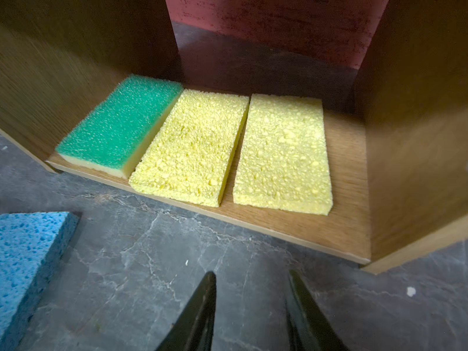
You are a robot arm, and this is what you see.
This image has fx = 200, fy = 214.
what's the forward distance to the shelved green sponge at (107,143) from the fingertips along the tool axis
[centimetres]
The axial distance from the jaws to the shelved green sponge at (107,143) is 10.8 centimetres.

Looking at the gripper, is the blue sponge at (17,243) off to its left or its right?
In the photo, the blue sponge at (17,243) is found to the left of the gripper.

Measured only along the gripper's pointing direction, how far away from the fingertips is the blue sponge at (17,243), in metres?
In the gripper's forward direction, the gap from the tips to the blue sponge at (17,243) measures 0.054 metres.

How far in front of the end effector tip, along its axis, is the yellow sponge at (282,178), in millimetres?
The fingertips would draw level with the yellow sponge at (282,178) after a forward move of 76 millimetres.

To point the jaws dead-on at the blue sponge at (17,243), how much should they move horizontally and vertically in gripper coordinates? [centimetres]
In gripper coordinates, pointing the fingers straight at the blue sponge at (17,243) calls for a shift of 17.9 centimetres to the left and 3.0 centimetres down.

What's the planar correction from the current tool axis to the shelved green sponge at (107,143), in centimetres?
To center the shelved green sponge at (107,143) on the tool axis, the gripper moves 12.3 centimetres to the left and 2.9 centimetres up.

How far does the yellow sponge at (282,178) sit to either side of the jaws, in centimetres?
The side-to-side move that centers the gripper on the yellow sponge at (282,178) is 3.0 centimetres to the right.

